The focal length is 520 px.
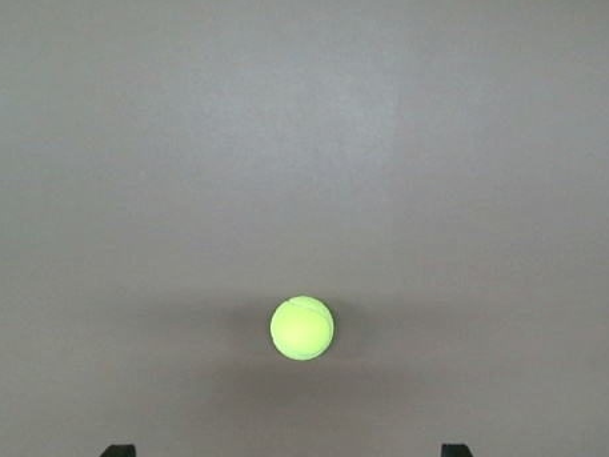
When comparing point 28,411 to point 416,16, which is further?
point 28,411

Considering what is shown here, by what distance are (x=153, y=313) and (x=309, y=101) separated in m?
0.282

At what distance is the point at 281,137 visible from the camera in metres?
0.545

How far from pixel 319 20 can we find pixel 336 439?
1.480 ft

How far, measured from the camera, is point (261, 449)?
57.7cm

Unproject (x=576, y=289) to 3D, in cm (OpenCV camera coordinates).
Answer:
(29.8, 6.7, 55.1)

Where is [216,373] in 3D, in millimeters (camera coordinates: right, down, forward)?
(-98, 162, 570)

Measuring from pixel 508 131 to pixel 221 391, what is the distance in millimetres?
418

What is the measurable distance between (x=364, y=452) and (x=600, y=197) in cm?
38.2

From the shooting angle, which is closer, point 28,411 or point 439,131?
point 439,131

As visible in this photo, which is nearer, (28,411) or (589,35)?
(589,35)

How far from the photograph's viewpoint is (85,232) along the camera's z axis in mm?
560

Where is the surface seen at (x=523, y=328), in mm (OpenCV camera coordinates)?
(242, 110, 556)

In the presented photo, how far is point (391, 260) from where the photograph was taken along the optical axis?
0.553m

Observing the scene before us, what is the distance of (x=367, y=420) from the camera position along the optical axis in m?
0.570

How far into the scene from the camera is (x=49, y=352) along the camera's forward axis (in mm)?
573

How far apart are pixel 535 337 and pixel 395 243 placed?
19.0cm

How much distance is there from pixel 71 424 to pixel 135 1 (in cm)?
46.2

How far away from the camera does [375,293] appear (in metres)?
0.557

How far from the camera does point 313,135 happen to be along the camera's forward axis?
54.4 centimetres

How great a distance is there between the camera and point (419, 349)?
56.1 cm
